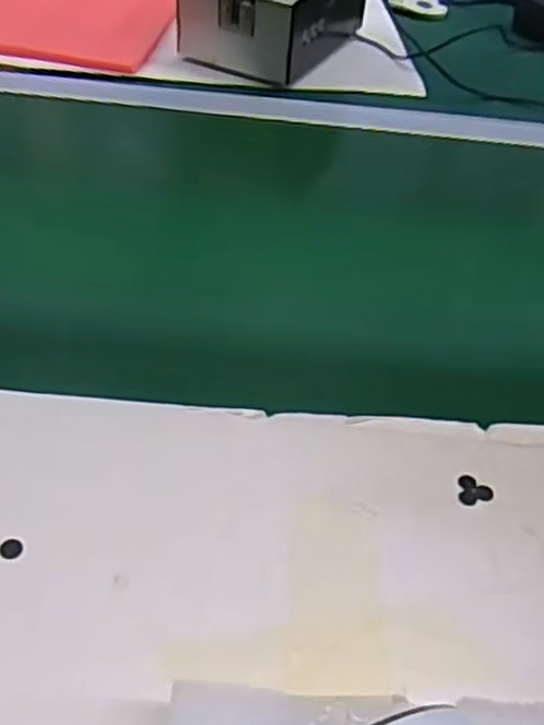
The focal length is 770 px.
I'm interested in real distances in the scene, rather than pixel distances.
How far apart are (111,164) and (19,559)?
956 millimetres

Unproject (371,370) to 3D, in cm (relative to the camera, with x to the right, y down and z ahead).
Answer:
(16.0, 1.4, 124.4)

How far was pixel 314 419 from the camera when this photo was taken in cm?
42.8

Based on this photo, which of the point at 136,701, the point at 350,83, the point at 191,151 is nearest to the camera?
the point at 136,701

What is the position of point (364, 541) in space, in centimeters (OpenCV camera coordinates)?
(4.5, 8.8, 37.7)

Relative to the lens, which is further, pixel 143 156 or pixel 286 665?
pixel 143 156

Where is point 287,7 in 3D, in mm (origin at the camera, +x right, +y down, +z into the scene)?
(14, -317, 698)

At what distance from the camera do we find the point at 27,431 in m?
0.402

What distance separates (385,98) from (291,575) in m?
0.545

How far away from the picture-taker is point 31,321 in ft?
4.097

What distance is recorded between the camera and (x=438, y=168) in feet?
3.936

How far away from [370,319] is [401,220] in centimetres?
16.1

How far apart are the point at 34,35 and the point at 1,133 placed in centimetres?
38.5

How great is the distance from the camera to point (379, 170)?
119.5 centimetres

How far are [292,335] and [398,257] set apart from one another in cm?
20.7

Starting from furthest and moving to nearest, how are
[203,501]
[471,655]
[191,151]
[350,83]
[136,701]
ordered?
1. [191,151]
2. [350,83]
3. [203,501]
4. [471,655]
5. [136,701]

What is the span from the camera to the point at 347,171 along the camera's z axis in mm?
1192

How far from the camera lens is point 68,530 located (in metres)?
0.363

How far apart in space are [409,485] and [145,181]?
0.927m

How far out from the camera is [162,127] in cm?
118.7

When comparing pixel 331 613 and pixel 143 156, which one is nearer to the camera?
pixel 331 613

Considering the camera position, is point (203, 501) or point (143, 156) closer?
point (203, 501)

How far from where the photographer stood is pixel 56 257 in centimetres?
124.0
